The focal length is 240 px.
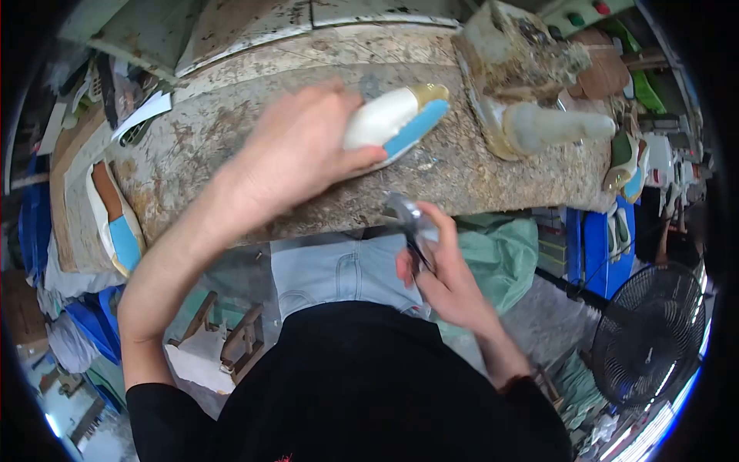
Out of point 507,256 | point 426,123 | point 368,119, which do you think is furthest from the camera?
point 507,256

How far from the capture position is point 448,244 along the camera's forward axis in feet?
0.802

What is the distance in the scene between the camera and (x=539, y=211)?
97.8 cm

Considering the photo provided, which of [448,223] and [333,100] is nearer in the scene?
[333,100]

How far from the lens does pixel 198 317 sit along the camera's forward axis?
0.839 m

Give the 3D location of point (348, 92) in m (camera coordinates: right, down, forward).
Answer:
(-0.012, -0.139, 0.205)

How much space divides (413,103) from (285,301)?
0.450 metres

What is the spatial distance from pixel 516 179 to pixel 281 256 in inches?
19.39

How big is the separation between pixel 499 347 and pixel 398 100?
336 millimetres

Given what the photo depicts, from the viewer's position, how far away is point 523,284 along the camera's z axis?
0.802m

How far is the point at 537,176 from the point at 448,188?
175mm

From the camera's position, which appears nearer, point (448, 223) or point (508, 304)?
point (448, 223)

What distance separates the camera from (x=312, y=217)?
29.7cm

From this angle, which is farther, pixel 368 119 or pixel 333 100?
pixel 368 119

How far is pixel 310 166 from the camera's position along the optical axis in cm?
15.8

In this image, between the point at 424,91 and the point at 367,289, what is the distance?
35.9 centimetres

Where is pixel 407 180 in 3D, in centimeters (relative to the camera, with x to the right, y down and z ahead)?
(5.8, -6.7, 29.2)

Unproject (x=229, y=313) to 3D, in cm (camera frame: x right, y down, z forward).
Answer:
(-68.6, 42.3, 105.9)

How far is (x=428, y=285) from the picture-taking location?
0.252 meters

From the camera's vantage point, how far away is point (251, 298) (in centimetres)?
107.3

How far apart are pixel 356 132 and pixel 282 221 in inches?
5.89

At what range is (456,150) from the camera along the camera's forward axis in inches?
11.29

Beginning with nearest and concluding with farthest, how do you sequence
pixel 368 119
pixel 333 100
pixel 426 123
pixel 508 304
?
pixel 333 100 < pixel 368 119 < pixel 426 123 < pixel 508 304
